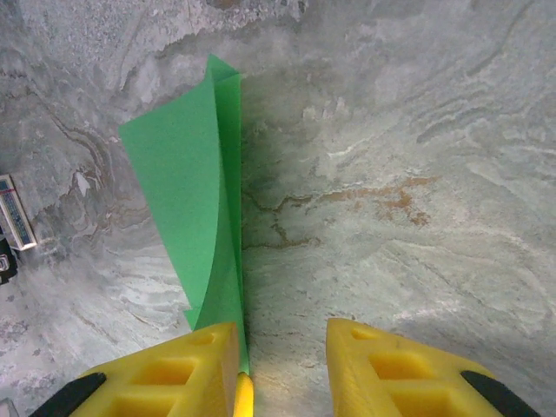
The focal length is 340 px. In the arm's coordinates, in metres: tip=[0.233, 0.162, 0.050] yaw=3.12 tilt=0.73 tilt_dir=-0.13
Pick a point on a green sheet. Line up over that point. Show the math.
Green sheet: at (182, 145)
Where the gripper would land: (352, 279)
Offset right in the picture ≈ -0.077 m
Offset up in the picture ≈ 0.041 m
Picture right, in the arm's axes = (cos(yaw), sin(yaw)) = (cos(3.12), sin(3.12)) = (-1.000, 0.022)
Picture up, in the arm's axes = (-sin(yaw), cos(yaw)) = (-0.022, -1.000)
Move = offset right · picture right + offset up · picture up = -0.077 · (-1.000, 0.022) + 0.041 · (-0.022, -1.000) = (0.076, -0.043) m
New position = tip + move = (0.233, 0.162) + (0.076, -0.043) = (0.309, 0.119) m
Distance to move = √(0.076² + (-0.043)²) = 0.087 m
Lined up already (within 0.02 m)? 0.087 ≥ 0.02, so no
